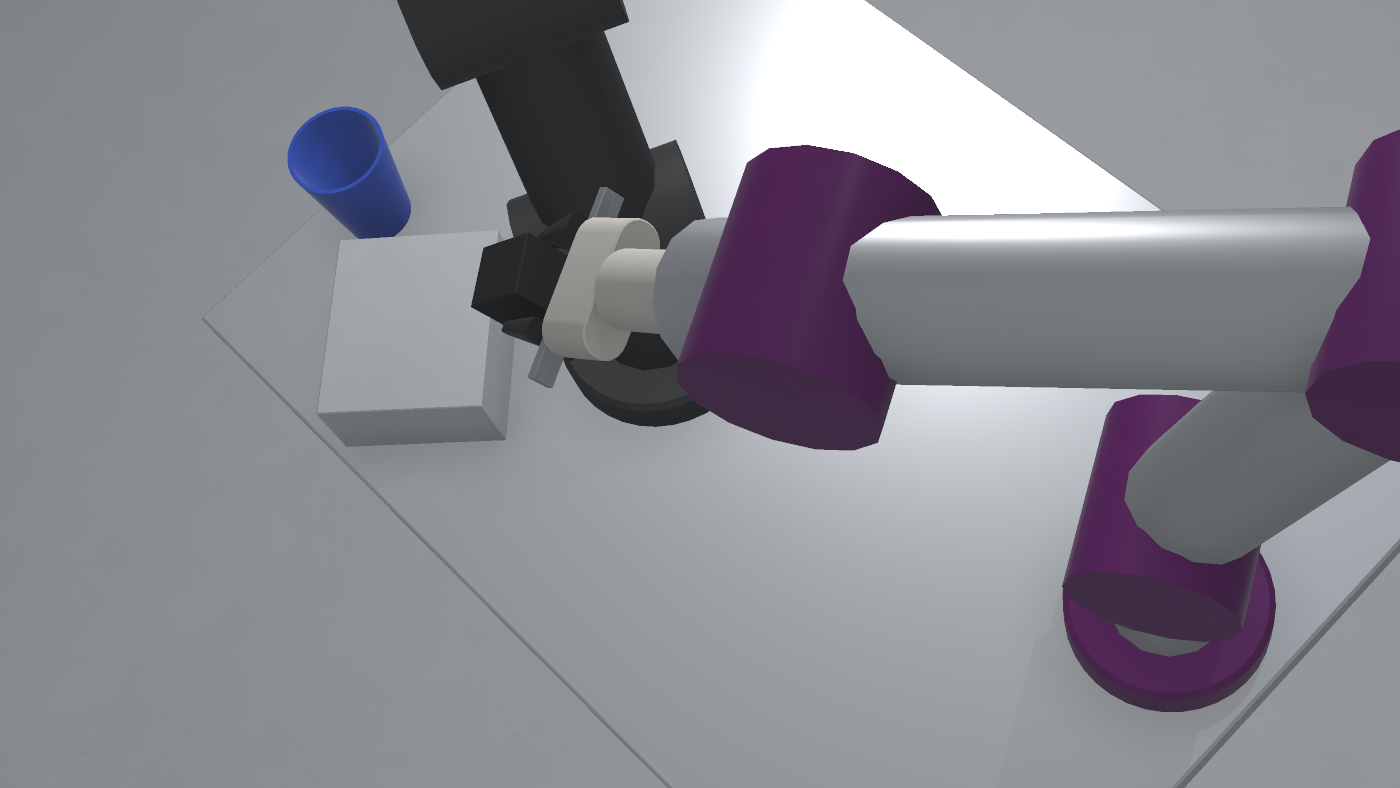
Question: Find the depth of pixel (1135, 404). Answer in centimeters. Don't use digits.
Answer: One hundred ten centimetres.

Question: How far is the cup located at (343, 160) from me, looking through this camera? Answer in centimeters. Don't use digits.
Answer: One hundred forty-nine centimetres.

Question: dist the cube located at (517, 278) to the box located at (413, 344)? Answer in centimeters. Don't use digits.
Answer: Thirty-five centimetres.

